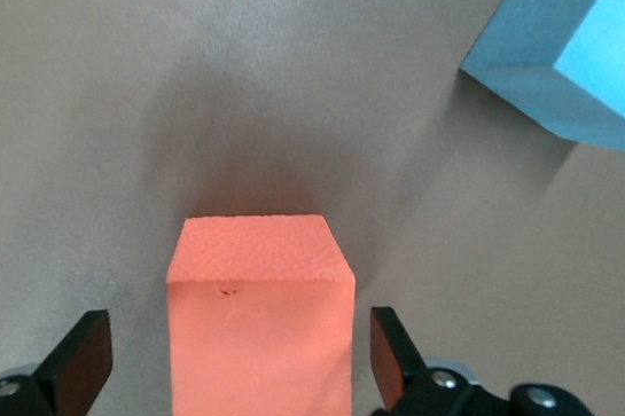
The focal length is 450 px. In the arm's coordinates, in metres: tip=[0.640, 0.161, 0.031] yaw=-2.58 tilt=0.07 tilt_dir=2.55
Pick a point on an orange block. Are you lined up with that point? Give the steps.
Orange block: pixel (258, 331)
Where the gripper would land: (240, 316)
Gap right in the image: about 0.006 m
Gap up in the image: about 0.008 m (measured in the arm's xy plane; from this camera angle, the point appears below the landing spot)
Image right, in the arm's axes = (cos(yaw), sin(yaw)) = (cos(-2.58), sin(-2.58)) = (-0.846, -0.533)
Image up, in the arm's axes = (-sin(yaw), cos(yaw)) = (0.533, -0.846)
Move = gap right * image right + gap up * image up = 0.006 * (-0.846, -0.533) + 0.008 * (0.533, -0.846) = (-0.001, -0.010) m
New position = tip + move = (0.640, 0.161) + (-0.001, -0.010) = (0.639, 0.151) m
Distance to move = sqrt((-0.001)^2 + (-0.010)^2) = 0.010 m
Lined up (within 0.02 m)? 0.010 < 0.02, so yes
